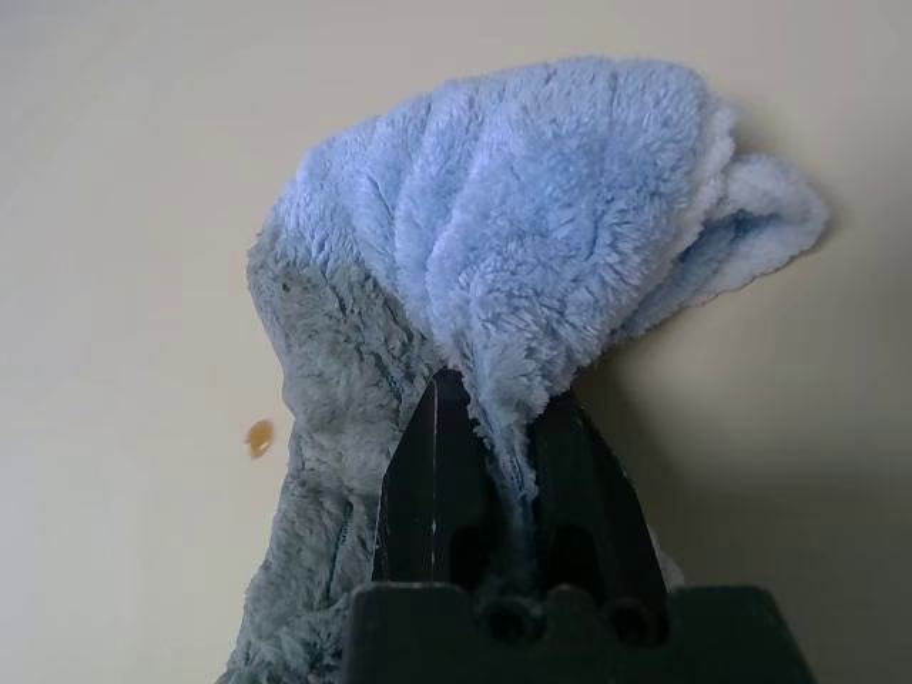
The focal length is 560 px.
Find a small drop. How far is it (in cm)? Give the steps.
Pixel: (261, 433)
Edges: (259, 421), (259, 456)
Apparent size = 456 - 421 = 35 px
True size ≈ 1.1 cm
Depth = focal length × true size / apparent size = 560 × 1.1 / 35 = 17.6 cm
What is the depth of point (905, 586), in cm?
9.0
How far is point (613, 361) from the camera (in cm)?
12.5
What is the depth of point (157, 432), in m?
0.21
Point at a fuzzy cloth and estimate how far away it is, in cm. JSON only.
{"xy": [510, 224], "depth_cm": 9.8}
